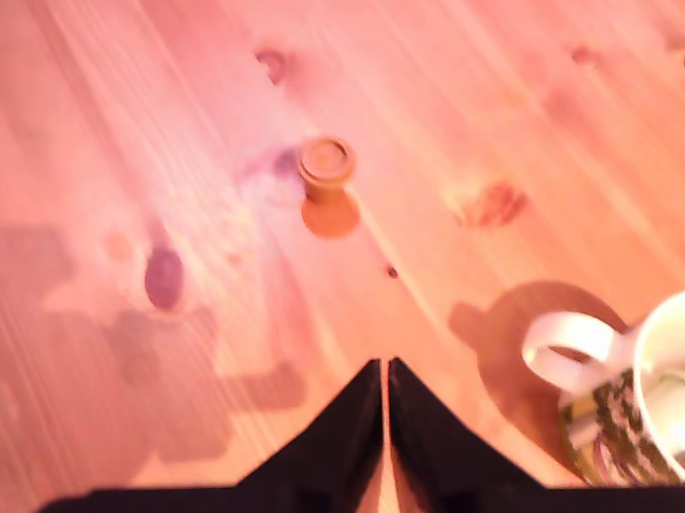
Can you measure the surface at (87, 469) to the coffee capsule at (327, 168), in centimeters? 17.3 centimeters
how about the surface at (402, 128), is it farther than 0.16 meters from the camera yes
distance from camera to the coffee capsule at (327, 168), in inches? 11.2 inches
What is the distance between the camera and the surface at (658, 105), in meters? 0.360 meters
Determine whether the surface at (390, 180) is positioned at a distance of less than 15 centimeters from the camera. no
